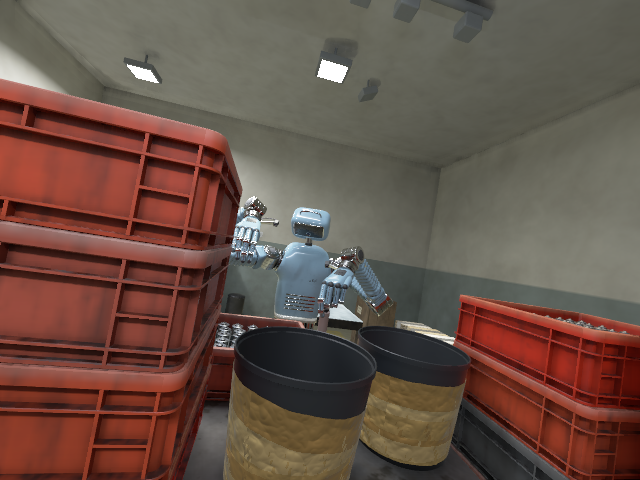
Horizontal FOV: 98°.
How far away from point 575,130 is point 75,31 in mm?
5159

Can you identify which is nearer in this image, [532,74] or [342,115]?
[532,74]

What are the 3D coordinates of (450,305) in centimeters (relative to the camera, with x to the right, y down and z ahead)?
(191.7, 96.2, 407.8)

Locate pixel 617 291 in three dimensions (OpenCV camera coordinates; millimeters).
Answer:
(2362, 409, 2205)

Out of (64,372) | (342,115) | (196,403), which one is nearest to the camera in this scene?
(64,372)

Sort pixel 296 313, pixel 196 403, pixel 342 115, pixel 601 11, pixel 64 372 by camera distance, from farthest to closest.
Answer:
pixel 342 115 → pixel 601 11 → pixel 296 313 → pixel 196 403 → pixel 64 372

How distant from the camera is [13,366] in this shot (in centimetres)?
22.4

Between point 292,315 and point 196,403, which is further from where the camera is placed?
point 292,315

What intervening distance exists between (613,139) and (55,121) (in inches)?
142.15

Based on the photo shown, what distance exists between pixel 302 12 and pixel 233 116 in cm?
239.7

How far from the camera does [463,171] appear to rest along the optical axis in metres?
4.32

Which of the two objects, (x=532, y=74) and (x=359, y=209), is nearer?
(x=532, y=74)

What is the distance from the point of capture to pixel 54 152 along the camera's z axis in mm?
237

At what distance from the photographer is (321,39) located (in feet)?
7.91

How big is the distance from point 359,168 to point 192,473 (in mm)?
4589

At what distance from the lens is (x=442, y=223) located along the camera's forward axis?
461.4 cm

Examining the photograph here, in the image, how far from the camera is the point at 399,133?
12.763 ft

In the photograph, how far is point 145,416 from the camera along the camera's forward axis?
0.25 m

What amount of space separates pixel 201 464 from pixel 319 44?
2925 mm

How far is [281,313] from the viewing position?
1.38m

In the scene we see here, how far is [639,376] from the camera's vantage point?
0.44m

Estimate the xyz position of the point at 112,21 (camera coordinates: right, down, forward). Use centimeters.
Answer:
(-196.1, -206.5, 262.4)

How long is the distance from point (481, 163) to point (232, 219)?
438.3cm
